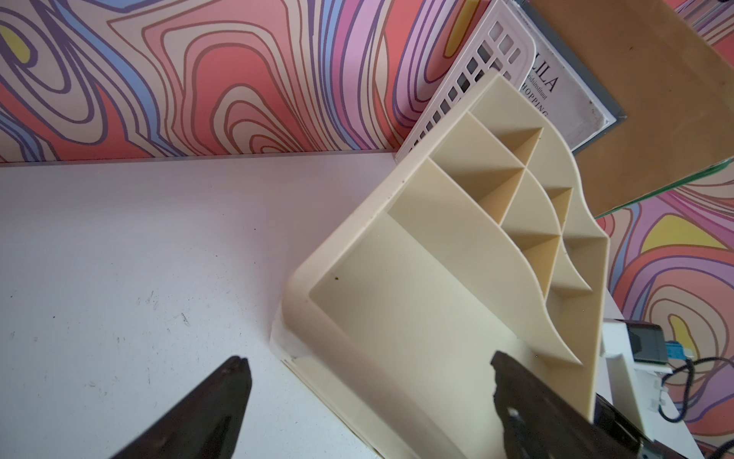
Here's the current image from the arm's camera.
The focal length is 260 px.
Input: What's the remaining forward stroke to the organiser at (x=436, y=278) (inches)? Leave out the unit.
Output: 2.5
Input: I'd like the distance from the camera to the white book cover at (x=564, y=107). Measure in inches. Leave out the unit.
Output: 10.3
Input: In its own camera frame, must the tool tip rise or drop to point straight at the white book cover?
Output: up
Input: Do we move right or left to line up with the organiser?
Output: right
